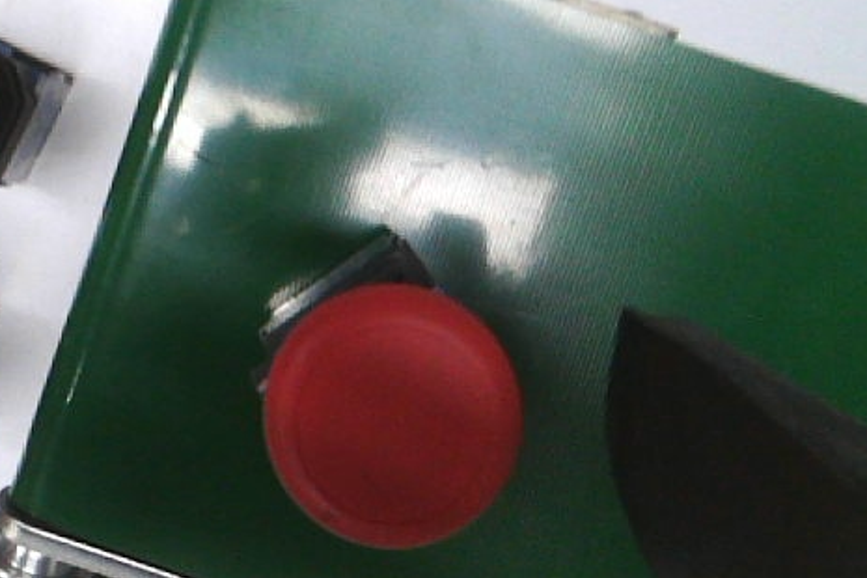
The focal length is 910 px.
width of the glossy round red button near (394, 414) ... 4.0 centimeters
